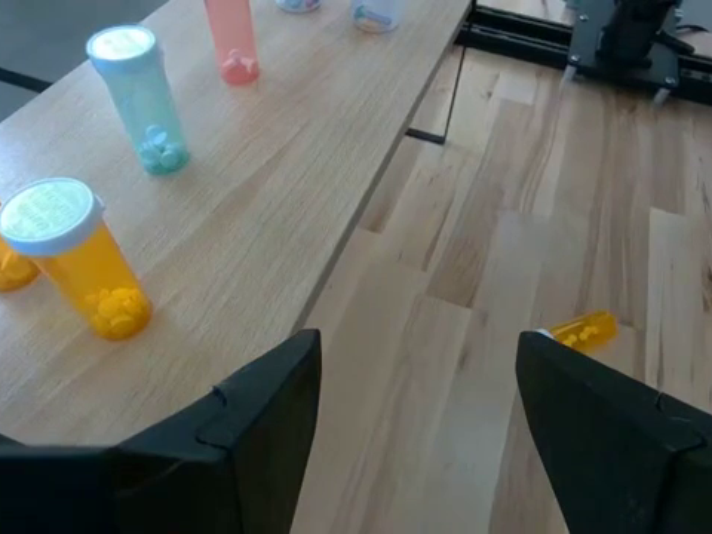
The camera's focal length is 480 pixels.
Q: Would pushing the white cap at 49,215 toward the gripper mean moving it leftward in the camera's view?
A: No.
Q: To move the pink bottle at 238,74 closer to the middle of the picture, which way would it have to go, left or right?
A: Right.
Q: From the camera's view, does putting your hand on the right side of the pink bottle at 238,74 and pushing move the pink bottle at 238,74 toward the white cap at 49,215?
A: Yes.
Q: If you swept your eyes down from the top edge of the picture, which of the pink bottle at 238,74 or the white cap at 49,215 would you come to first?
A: The pink bottle.
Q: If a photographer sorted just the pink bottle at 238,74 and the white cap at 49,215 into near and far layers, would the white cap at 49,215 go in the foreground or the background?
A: The foreground.
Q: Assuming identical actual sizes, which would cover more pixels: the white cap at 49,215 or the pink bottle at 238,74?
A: The white cap.
